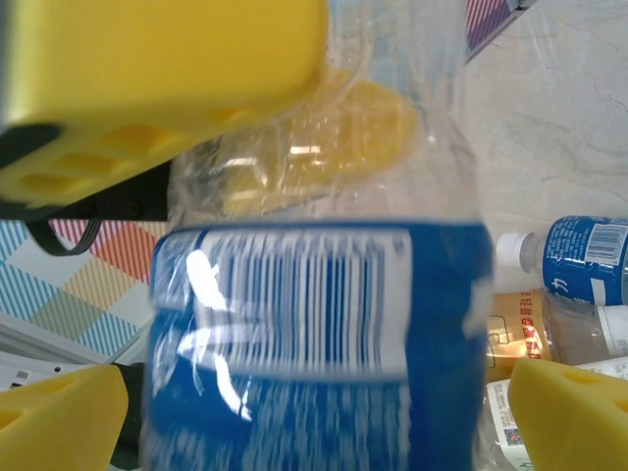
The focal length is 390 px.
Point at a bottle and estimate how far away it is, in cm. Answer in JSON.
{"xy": [579, 260], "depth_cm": 25.6}
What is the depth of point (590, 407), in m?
0.067
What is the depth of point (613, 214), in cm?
31.8
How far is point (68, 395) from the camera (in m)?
0.074
